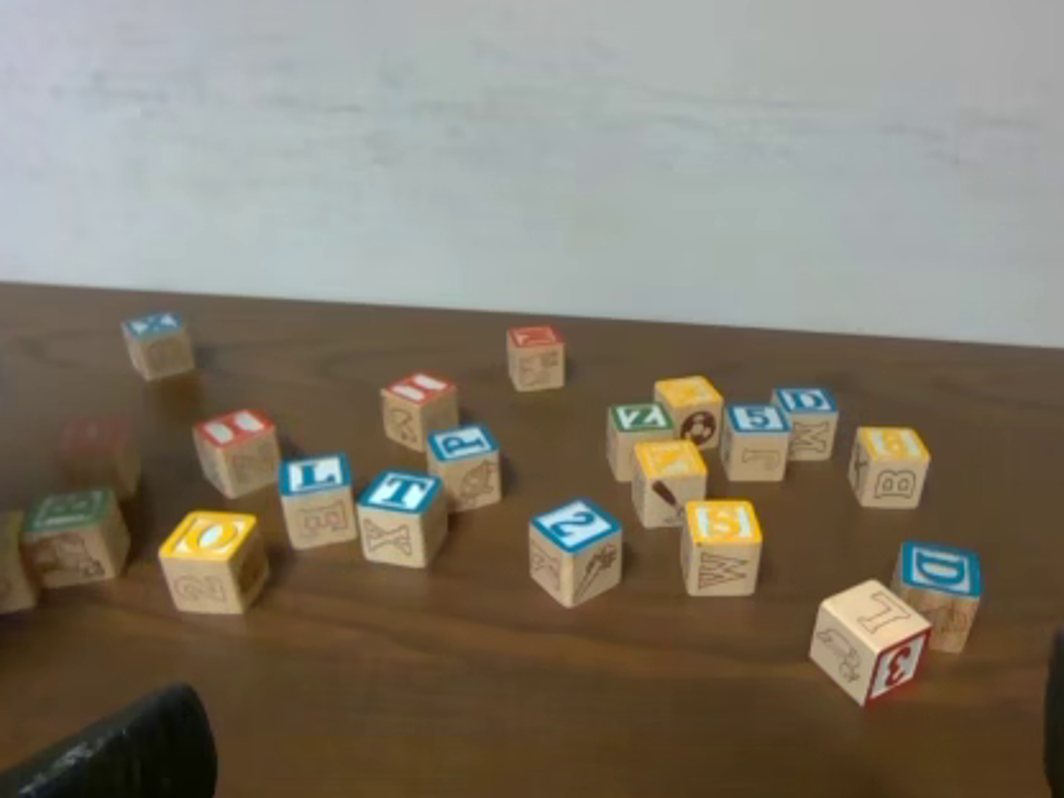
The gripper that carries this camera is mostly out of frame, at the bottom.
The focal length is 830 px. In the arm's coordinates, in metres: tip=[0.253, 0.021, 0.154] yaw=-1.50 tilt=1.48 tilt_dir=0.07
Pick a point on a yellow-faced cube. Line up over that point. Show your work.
Yellow-faced cube: pixel (891, 459)
Going straight down, the gripper lands: below the picture
Offset right in the picture ≈ 0.130 m
Offset up in the picture ≈ 0.288 m
Picture right, in the arm's axes = (cos(yaw), sin(yaw)) = (cos(-1.50), sin(-1.50)) = (0.071, -0.997)
Picture up, in the arm's axes = (-sin(yaw), cos(yaw)) = (0.997, 0.071)
Move = offset right × picture right + offset up × picture up = 0.130 × (0.071, -0.997) + 0.288 × (0.997, 0.071) = (0.296, -0.109) m
Target = tip + move = (0.253, 0.021) + (0.296, -0.109) = (0.549, -0.088) m
Length of the move = √(0.296² + (-0.109)²) = 0.315 m
Lined up before moving (within 0.02 m)? 0.315 ≥ 0.02, so no
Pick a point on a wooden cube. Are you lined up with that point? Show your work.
Wooden cube: pixel (868, 648)
Going straight down, the gripper lands: below the picture
Offset right in the picture ≈ 0.090 m
Offset up in the picture ≈ 0.162 m
Picture right, in the arm's axes = (cos(yaw), sin(yaw)) = (cos(-1.50), sin(-1.50)) = (0.071, -0.997)
Picture up, in the arm's axes = (-sin(yaw), cos(yaw)) = (0.997, 0.071)
Move = offset right × picture right + offset up × picture up = 0.090 × (0.071, -0.997) + 0.162 × (0.997, 0.071) = (0.168, -0.078) m
Target = tip + move = (0.253, 0.021) + (0.168, -0.078) = (0.421, -0.057) m
Length of the move = √(0.168² + (-0.078)²) = 0.185 m
Lined up (within 0.02 m)? 0.185 ≥ 0.02, so no
